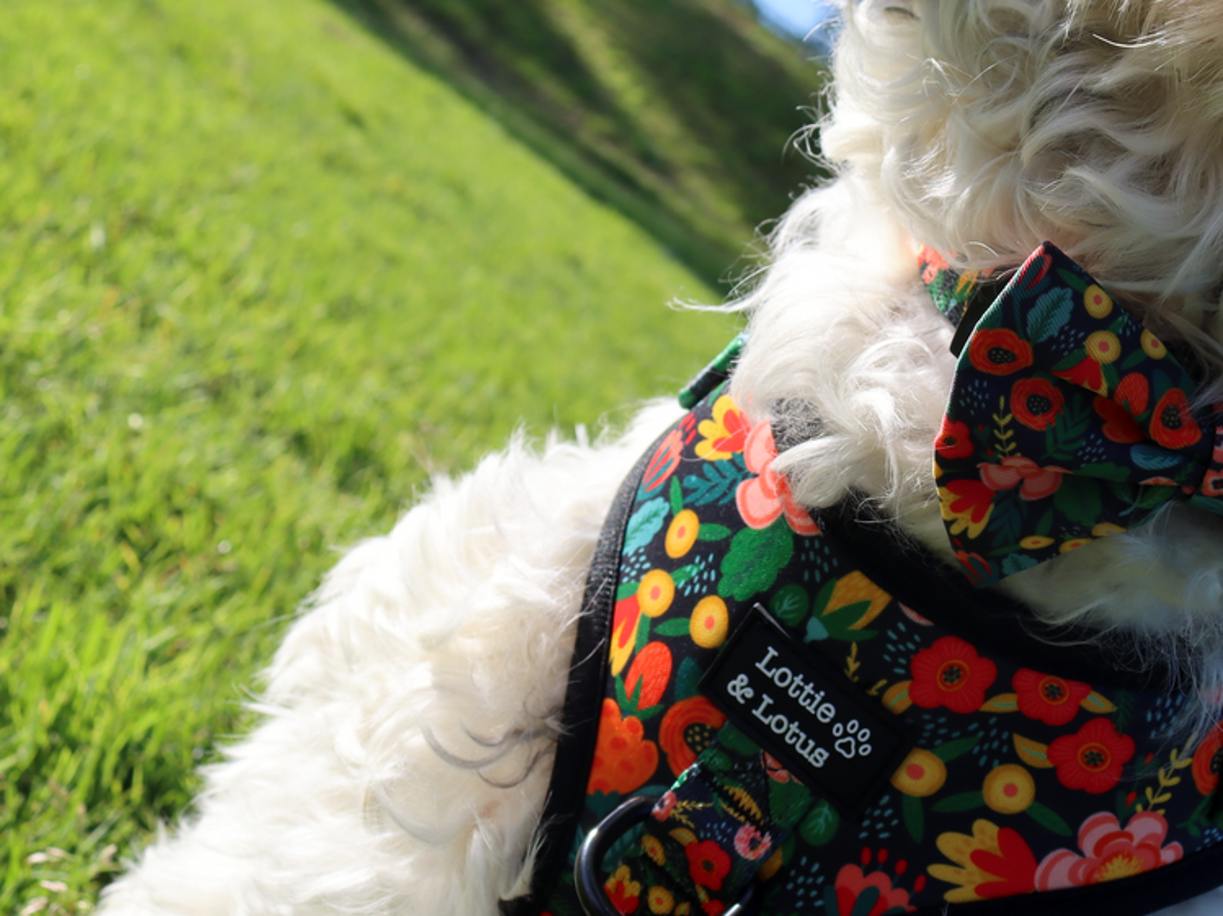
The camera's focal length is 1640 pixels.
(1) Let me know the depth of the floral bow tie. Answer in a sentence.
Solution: The camera is 27.4 cm from the floral bow tie.
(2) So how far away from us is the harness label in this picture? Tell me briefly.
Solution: 29.0 cm from the camera.
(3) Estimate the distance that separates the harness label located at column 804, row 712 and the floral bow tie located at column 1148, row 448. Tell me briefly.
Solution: Around 7.6 cm, point to point.
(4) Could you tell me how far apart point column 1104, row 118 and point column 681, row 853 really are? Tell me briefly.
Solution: Approximately 15.2 cm.
